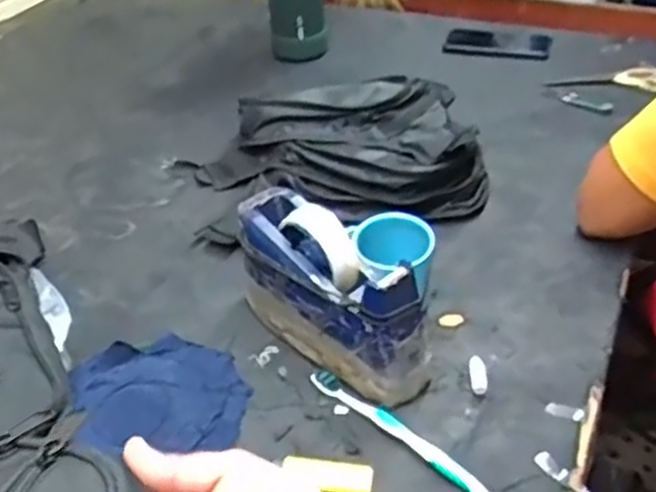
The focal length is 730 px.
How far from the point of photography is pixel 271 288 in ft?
2.198

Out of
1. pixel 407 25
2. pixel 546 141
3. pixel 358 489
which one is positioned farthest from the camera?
pixel 407 25

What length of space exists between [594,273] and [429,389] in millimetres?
222

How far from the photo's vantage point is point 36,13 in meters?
1.447

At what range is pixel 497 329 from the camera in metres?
0.691

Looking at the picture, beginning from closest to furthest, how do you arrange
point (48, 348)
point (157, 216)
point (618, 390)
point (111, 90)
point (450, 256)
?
point (48, 348) → point (450, 256) → point (157, 216) → point (111, 90) → point (618, 390)

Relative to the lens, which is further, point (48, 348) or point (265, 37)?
point (265, 37)

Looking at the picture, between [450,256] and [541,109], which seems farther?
[541,109]

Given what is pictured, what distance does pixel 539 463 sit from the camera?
57.5 cm

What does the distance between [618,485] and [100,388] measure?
1169mm

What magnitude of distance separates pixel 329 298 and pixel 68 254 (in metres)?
0.359

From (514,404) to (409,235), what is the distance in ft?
0.585

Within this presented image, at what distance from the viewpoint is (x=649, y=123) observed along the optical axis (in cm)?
70.0

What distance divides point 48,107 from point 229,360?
600 millimetres

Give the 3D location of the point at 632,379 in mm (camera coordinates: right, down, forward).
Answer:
(656, 288, 1603)

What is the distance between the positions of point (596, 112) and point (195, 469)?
87.3 centimetres

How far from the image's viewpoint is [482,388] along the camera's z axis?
0.627 meters

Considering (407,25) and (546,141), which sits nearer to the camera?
(546,141)

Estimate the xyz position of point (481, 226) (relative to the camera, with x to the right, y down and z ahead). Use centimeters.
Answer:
(16.7, -2.2, 80.5)

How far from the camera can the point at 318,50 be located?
1187mm

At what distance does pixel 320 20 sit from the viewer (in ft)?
3.833

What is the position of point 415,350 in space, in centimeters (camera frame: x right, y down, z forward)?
(7.2, 8.6, 60.9)

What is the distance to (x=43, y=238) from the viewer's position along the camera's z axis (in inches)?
33.09
